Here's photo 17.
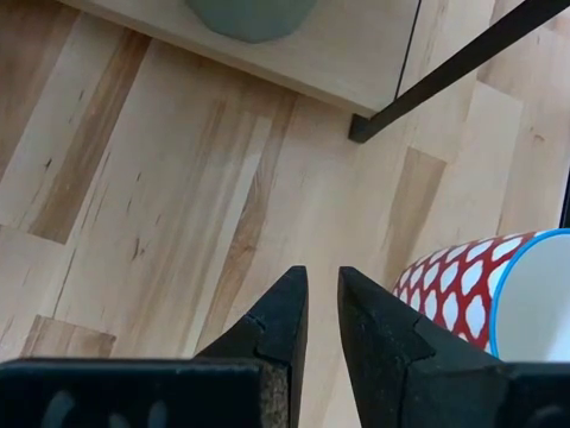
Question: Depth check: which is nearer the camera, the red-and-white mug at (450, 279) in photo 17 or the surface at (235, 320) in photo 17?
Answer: the red-and-white mug at (450, 279) in photo 17

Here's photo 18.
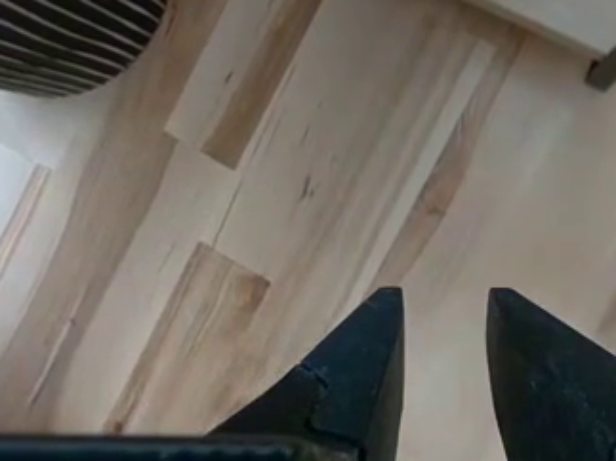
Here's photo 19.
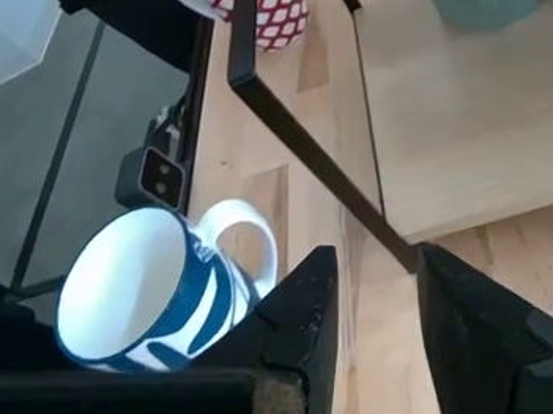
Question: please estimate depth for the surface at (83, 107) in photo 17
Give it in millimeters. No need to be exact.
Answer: 228 millimetres

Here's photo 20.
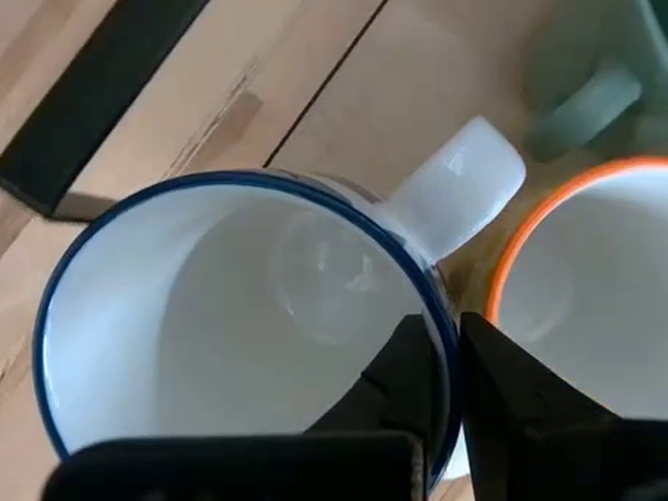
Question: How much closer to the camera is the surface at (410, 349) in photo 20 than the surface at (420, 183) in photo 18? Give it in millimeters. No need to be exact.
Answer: 210 millimetres

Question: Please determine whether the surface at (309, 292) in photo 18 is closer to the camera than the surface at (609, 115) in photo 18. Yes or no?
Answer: no

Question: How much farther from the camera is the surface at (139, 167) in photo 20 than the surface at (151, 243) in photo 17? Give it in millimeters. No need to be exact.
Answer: 35 millimetres

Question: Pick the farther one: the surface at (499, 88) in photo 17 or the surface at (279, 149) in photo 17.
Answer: the surface at (499, 88) in photo 17

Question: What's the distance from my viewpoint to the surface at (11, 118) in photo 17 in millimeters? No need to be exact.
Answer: 220 millimetres

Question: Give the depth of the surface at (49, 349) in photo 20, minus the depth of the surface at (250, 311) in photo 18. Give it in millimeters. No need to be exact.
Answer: -211 millimetres

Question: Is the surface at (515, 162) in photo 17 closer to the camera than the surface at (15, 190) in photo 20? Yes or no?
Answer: no

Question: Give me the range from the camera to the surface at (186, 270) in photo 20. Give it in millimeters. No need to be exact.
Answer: 131 millimetres

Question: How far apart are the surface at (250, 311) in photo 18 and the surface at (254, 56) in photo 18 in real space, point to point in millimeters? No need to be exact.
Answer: 128 millimetres

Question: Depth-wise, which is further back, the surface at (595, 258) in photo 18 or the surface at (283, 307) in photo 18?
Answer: the surface at (283, 307) in photo 18

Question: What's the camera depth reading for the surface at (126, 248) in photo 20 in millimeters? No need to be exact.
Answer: 112 millimetres

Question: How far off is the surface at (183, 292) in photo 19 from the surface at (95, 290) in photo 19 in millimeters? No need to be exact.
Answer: 71 millimetres

